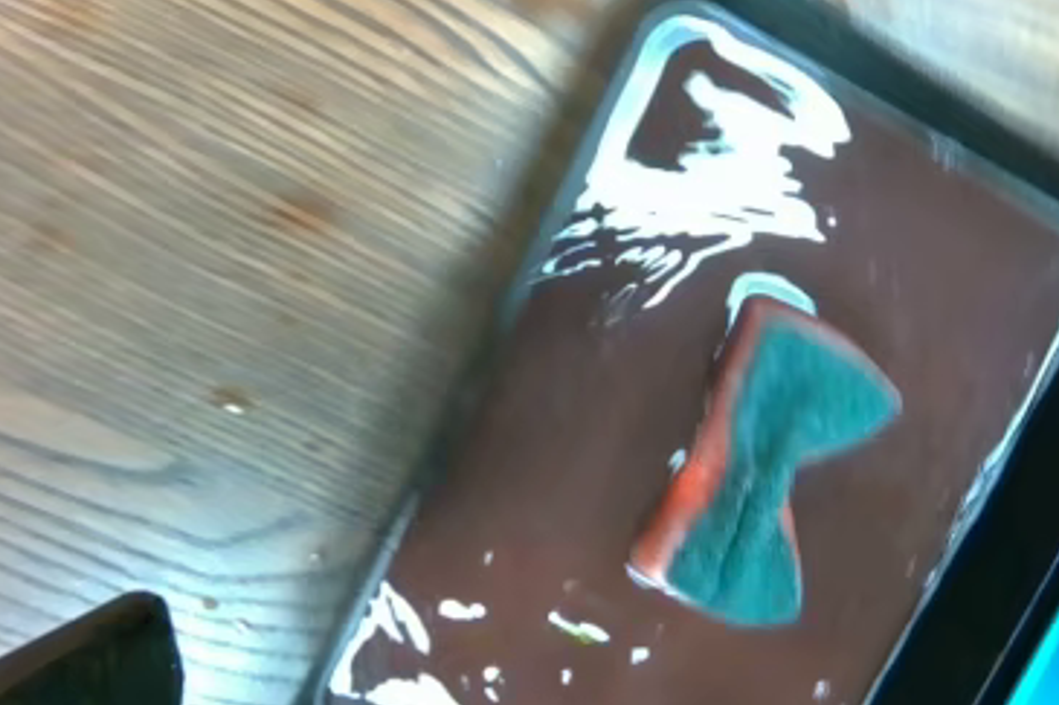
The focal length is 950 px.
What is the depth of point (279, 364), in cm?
28.1
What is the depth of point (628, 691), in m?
0.312
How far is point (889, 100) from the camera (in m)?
0.293
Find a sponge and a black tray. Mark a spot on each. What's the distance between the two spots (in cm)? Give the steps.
Sponge: pixel (802, 398), depth ≈ 27.6 cm
Black tray: pixel (958, 654), depth ≈ 30.7 cm
Offset across the image ≈ 10.4 cm
Depth offset = 30.7 - 27.6 = 3.1 cm
Straight-line distance = sqrt(offset across the image^2 + depth offset^2) = sqrt(10.4^2 + 3.1^2) = 10.9 cm
